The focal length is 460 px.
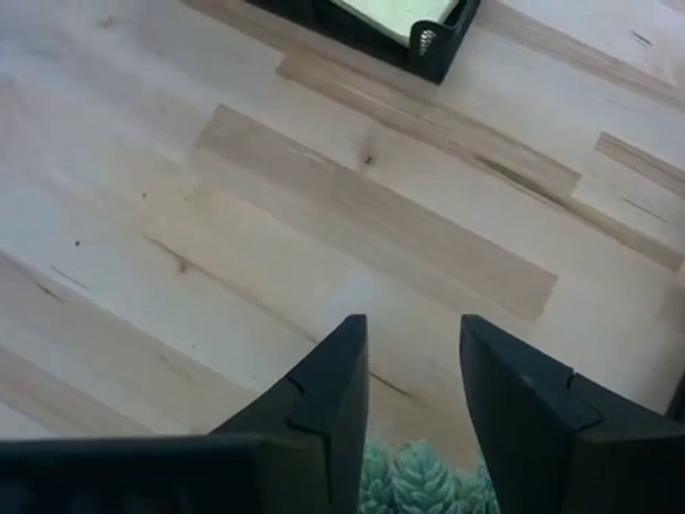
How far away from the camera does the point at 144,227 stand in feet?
0.899

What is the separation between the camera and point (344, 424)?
0.218 feet

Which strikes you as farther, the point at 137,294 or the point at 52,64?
the point at 52,64

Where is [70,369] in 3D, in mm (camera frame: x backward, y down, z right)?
(-268, 62, -150)

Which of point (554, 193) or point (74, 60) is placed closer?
point (554, 193)

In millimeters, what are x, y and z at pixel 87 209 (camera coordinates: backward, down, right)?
(-278, -27, -145)

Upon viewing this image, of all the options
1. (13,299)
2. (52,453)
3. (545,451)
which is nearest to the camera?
(52,453)

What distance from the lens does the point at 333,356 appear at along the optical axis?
0.269ft

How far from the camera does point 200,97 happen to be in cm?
28.0

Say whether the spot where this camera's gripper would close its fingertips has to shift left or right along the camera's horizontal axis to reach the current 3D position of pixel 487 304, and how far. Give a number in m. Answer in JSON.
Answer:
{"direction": "right", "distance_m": 0.061}

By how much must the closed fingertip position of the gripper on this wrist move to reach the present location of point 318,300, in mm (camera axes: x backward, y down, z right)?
(-152, 6, -32)

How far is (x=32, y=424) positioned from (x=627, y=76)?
39.0cm

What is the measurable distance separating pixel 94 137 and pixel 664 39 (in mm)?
341

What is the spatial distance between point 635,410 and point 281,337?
21.2 cm

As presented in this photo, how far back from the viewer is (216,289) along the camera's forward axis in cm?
26.6

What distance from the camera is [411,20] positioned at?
10.28 inches

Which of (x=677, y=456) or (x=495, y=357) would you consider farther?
(x=495, y=357)

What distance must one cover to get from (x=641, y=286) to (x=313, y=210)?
188 millimetres

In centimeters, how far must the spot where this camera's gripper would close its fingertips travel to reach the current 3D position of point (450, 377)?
15.3

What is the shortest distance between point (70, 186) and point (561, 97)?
0.950 feet

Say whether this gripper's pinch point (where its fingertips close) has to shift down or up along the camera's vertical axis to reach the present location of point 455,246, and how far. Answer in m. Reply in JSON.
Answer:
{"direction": "up", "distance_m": 0.024}

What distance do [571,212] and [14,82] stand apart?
336mm

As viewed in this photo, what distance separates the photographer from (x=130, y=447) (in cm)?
3.6

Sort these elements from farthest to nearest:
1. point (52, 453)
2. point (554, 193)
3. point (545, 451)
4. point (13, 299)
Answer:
point (13, 299) > point (554, 193) > point (545, 451) > point (52, 453)

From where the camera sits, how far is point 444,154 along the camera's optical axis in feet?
0.863

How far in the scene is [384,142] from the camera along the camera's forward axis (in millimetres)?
267

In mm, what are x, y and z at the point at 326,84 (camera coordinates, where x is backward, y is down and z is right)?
(-274, -101, -9)
